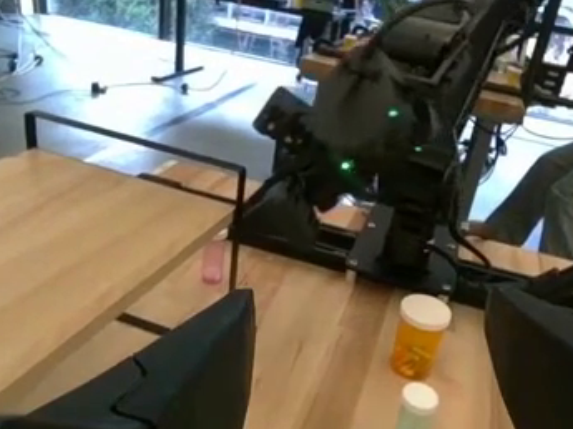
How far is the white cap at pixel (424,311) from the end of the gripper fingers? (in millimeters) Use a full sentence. The Euclidean distance from the gripper fingertips to the white cap at pixel (424,311) is 382 mm.
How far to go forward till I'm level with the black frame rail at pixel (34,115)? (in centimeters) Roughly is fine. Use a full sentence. The forward distance from the fingertips along the tool axis to the black frame rail at pixel (34,115) is 35 cm.
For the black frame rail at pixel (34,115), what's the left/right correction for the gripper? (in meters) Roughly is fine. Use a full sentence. The TCP must translate sideways to align with the black frame rail at pixel (34,115), by 0.25 m left.
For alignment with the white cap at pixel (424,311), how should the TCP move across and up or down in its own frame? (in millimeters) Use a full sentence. To line the gripper up with the white cap at pixel (424,311) in its own frame, it should move 80 mm right and 185 mm down.
